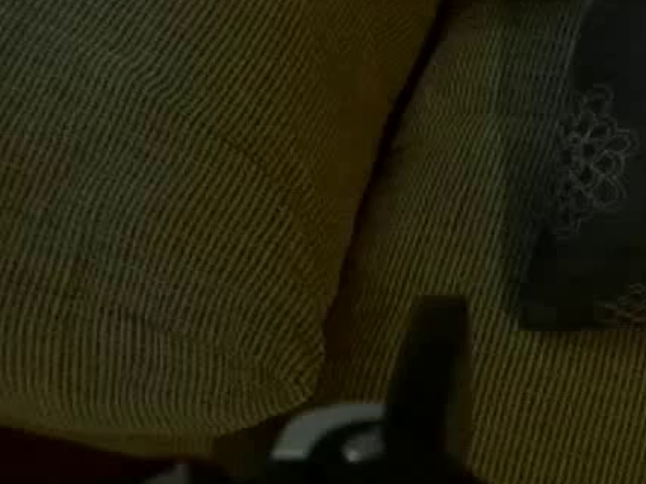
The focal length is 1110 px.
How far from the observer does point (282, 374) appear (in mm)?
642

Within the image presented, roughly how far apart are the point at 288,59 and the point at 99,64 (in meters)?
0.12

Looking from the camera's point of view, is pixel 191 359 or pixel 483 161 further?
pixel 483 161

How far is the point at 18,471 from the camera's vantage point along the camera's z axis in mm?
906

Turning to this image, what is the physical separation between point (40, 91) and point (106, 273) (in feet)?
0.39

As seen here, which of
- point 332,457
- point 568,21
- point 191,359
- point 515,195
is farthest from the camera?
point 568,21

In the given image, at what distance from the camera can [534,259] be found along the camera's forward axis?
689 millimetres

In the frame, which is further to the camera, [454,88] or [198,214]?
[454,88]

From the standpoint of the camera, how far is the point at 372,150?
810 millimetres

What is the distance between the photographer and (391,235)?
76.1 centimetres

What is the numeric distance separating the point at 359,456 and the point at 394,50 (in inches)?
29.73

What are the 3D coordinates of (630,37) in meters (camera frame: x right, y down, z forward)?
(0.187, -0.127, 0.660)

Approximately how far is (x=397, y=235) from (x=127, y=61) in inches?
7.95

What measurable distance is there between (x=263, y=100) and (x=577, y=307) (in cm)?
23.6

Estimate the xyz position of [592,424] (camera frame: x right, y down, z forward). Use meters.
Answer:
(0.165, 0.114, 0.673)

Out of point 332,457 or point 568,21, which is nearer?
point 332,457

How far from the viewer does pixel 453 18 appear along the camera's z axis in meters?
0.88

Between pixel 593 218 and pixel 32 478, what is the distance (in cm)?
48.7

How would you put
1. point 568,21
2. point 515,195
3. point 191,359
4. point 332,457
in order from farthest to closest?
point 568,21 → point 515,195 → point 191,359 → point 332,457

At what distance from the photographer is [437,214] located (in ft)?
2.48

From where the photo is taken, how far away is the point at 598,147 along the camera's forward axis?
0.66m

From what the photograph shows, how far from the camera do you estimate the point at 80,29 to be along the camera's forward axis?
2.342ft

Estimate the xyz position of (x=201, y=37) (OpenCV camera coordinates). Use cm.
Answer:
(-7.3, -12.9, 72.3)
